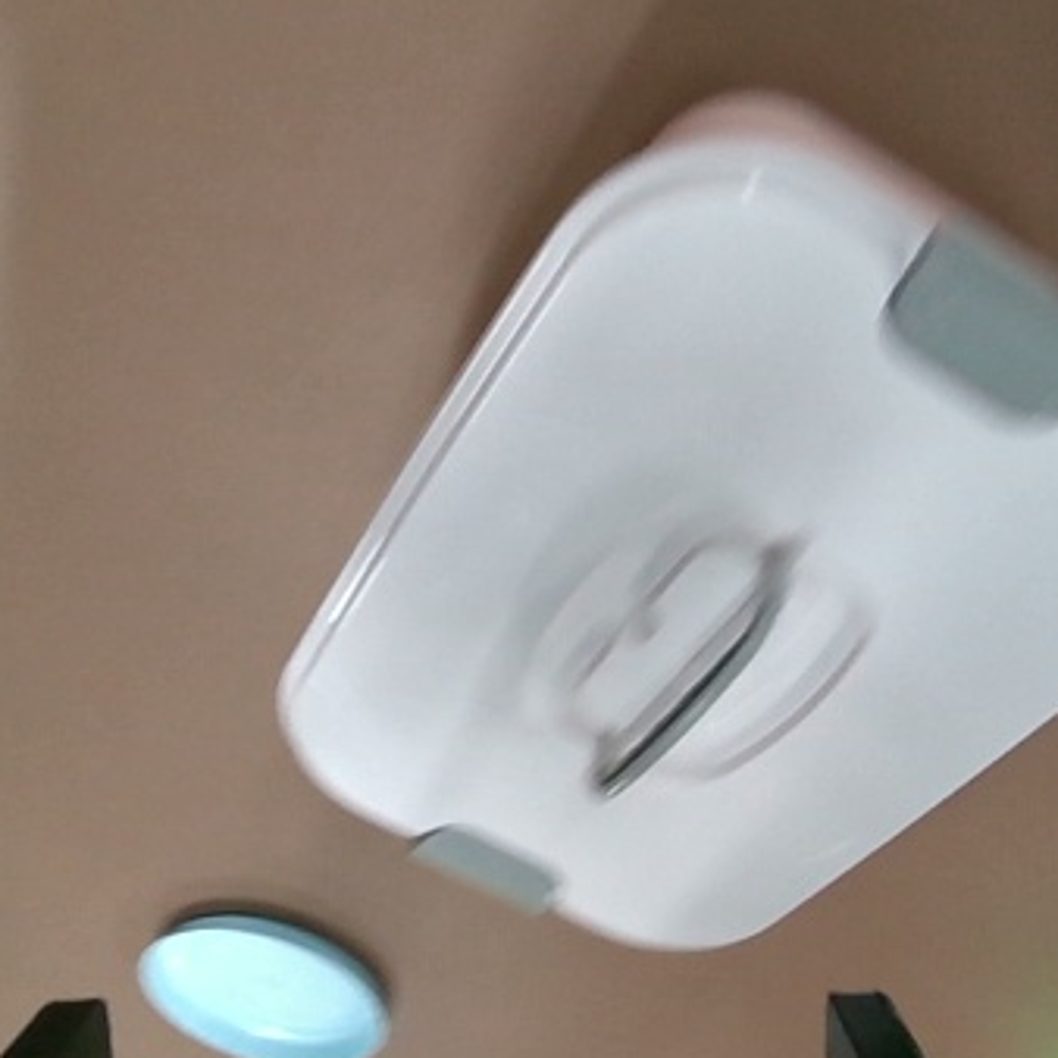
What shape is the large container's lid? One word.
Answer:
Rectangular
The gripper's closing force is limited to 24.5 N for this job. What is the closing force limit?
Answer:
The closing force limit is 24.5 N.
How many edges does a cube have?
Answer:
A cube has 12 edges.
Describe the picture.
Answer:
A white-lidded container with grey clips sits on a brown surface near a light blue round object, with dark gripper tips at the bottom edge.
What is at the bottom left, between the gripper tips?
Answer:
It is a light blue, round, shallow object that looks like a lid or small dish.
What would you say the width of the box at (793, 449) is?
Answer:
23.8 centimetres
